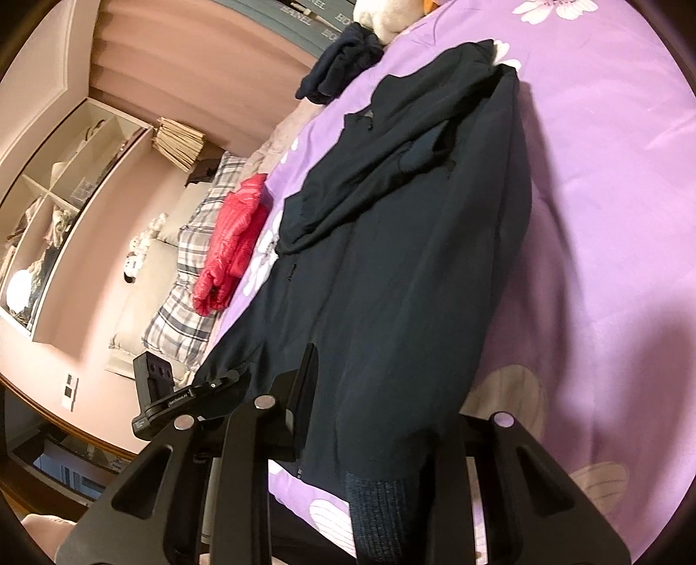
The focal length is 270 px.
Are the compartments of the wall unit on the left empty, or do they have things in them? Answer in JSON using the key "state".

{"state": "have things in them"}

Which of the red puffy garment seen at <235, 244> and the plaid pillow seen at <187, 278> is at the greater distance from the camera?

the plaid pillow

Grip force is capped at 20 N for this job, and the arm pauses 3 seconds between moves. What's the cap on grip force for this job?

20 N

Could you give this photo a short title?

Gripper Handling Clothes in a Bedroom

At what distance from the camera does the surface at <142, 226> appear (centimeters)? Round it.

approximately 143 cm

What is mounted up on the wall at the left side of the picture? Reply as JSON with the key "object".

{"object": "white shelf unit"}

